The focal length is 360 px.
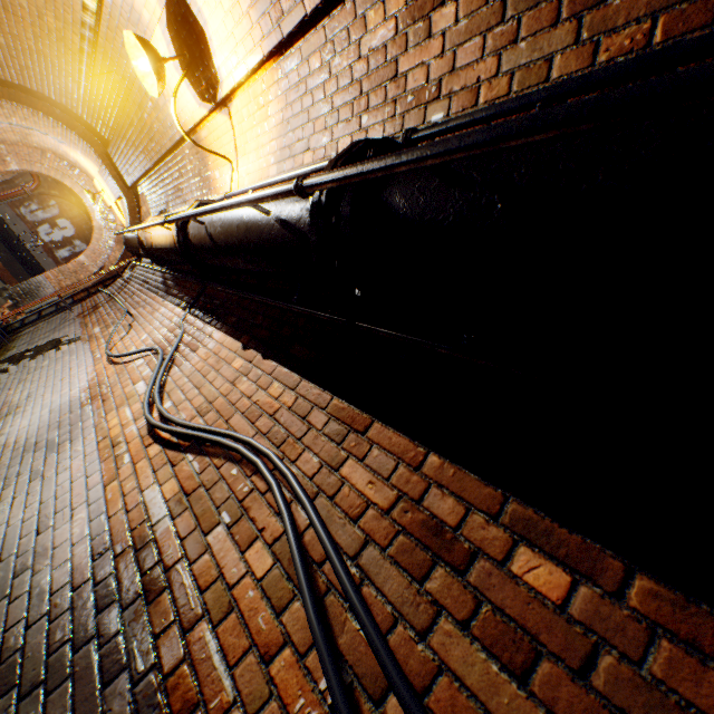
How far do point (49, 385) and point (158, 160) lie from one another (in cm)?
397

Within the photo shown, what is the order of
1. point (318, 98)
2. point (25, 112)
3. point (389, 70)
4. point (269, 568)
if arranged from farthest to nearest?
1. point (25, 112)
2. point (318, 98)
3. point (389, 70)
4. point (269, 568)

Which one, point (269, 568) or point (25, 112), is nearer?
point (269, 568)

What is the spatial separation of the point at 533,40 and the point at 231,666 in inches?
96.0

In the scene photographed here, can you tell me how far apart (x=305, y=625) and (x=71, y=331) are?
7.07 m

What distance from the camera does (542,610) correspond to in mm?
878

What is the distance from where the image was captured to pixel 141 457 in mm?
2207

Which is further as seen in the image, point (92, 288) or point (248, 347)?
point (92, 288)

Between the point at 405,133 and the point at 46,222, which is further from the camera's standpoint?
the point at 46,222

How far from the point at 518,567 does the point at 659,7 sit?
5.64 feet

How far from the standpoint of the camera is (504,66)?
148cm

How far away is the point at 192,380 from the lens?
9.06 ft

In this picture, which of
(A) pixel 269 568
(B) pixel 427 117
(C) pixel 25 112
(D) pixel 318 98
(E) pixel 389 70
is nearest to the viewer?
(A) pixel 269 568

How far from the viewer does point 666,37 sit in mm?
1088

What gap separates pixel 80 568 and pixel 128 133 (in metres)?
7.15

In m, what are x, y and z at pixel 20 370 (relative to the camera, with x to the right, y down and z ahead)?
(-4.87, 0.20, 5.16)

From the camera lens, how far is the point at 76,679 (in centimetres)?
124

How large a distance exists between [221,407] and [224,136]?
3.21 m

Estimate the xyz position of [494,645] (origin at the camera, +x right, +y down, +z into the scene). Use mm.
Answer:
(339, 709, 878)

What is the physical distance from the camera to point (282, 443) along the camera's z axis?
5.79ft

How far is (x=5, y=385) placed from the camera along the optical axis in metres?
4.80

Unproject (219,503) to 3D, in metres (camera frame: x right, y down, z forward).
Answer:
(-0.64, 0.68, 1.65)

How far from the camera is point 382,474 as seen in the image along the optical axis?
4.48 feet
